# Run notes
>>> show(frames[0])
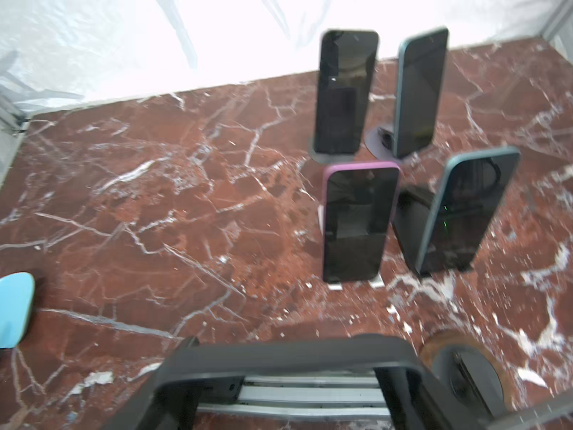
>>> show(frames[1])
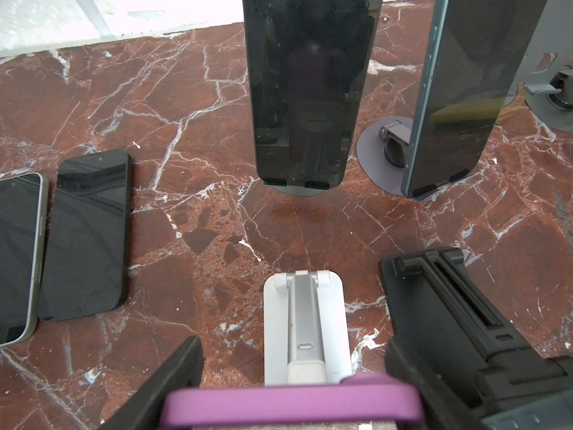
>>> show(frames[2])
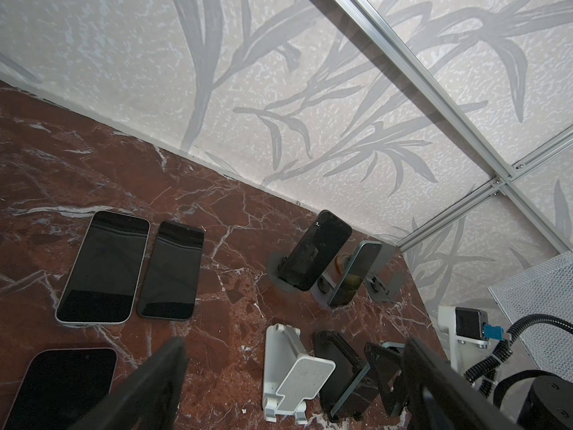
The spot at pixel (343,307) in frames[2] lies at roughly 541 mm from the camera.
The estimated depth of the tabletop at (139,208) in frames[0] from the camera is 389 mm.
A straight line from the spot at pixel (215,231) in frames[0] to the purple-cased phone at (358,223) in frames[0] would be 213 mm long.
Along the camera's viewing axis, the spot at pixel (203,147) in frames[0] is 437 mm out.
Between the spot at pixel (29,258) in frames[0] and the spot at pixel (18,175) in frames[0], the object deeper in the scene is the spot at pixel (18,175) in frames[0].
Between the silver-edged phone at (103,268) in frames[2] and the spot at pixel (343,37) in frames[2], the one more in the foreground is the silver-edged phone at (103,268) in frames[2].
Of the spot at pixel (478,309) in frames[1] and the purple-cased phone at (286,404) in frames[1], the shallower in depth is the purple-cased phone at (286,404) in frames[1].
